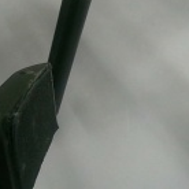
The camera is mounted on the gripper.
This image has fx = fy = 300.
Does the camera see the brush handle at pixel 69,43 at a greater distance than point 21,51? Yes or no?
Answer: no
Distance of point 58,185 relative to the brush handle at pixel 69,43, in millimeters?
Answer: 83 millimeters
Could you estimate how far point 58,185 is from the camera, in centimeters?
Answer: 17.0 centimeters
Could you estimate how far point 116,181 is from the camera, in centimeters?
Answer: 15.6 centimeters
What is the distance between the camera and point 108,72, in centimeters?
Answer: 19.7 centimeters
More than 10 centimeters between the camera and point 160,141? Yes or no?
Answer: yes
